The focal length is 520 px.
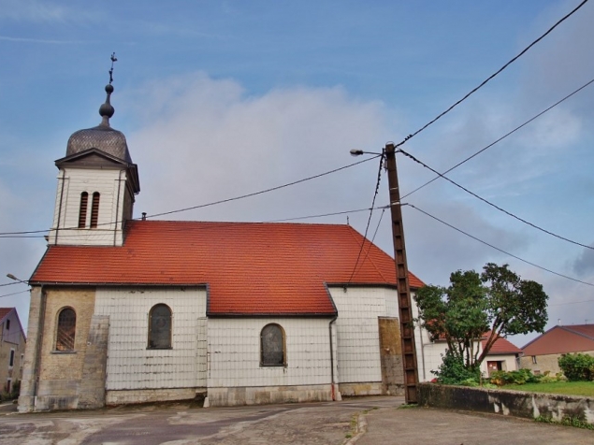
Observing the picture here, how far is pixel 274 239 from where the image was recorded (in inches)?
1126

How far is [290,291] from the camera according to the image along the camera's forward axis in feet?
83.0

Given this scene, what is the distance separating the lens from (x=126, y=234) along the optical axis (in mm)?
27409

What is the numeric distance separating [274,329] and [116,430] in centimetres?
1088

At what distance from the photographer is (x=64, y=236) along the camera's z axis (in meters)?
26.4

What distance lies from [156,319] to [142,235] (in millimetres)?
5224

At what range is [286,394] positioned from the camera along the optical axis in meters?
23.4

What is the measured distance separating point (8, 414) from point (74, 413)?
11.4 feet

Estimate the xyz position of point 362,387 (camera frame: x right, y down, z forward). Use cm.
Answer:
(312, 789, 2474)

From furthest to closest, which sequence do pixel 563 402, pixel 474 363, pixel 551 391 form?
pixel 474 363
pixel 551 391
pixel 563 402

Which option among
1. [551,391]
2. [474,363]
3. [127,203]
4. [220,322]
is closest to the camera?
[551,391]

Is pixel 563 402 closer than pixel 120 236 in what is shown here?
Yes

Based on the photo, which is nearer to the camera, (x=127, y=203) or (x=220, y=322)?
(x=220, y=322)

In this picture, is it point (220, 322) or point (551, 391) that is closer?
point (551, 391)

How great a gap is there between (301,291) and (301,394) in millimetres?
4849

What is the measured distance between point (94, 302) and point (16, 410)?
6.33 metres

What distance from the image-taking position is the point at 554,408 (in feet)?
33.4

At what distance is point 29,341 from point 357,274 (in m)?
15.8

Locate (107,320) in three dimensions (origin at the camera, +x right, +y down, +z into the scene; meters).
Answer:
(-8.85, 4.56, 23.94)

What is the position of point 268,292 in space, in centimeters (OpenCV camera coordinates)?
(-137, 339, 2510)

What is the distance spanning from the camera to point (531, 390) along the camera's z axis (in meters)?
12.5

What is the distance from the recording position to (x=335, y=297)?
25848 millimetres

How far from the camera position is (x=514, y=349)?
1770 inches
